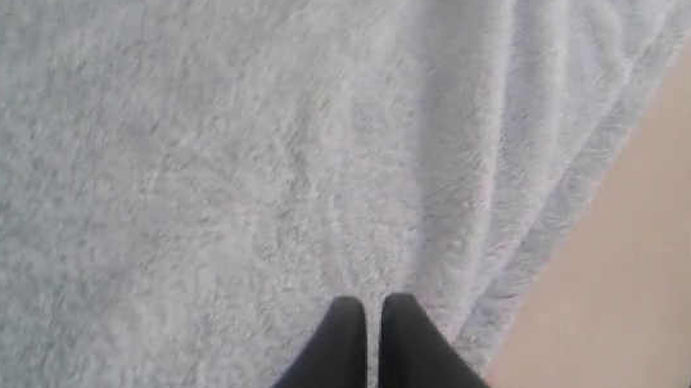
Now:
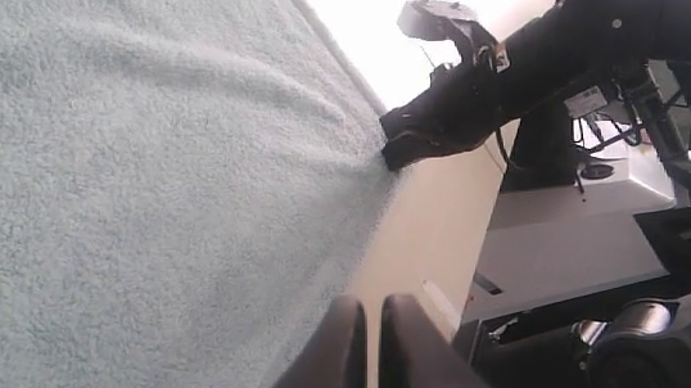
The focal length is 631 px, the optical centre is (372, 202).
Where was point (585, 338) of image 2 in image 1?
out of view
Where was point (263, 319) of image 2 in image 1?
[581, 135]
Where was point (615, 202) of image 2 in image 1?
out of view
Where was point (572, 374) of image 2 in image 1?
out of view
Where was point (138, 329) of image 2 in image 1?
[463, 117]
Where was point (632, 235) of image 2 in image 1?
out of view
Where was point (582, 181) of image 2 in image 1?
out of view
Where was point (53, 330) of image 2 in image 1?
[390, 100]
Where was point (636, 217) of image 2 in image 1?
out of view
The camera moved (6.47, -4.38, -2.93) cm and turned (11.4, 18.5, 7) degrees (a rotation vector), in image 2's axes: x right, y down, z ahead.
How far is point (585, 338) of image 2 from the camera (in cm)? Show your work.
Match in image 1: out of view, so can't triangulate
Depth by eye ~ 45.4 cm
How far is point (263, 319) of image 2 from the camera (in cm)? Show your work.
Match in image 1: (581, 135)
Lens distortion: small
With the camera's turn undone = (581, 135) rotated by (-11.4, -18.5, -7) degrees = (368, 250)
Parallax in x = 368 - 263 = 105 px
Pixels from centre = 368 - 372 = -4 px
Depth = (focal length * move right - pixels from centre * move ahead) / parallax = (631 * 6.47 - (-4) * (-2.93)) / 105 = (4082.57 - 11.72) / 105 = 4070.85 / 105 = 38.8 cm
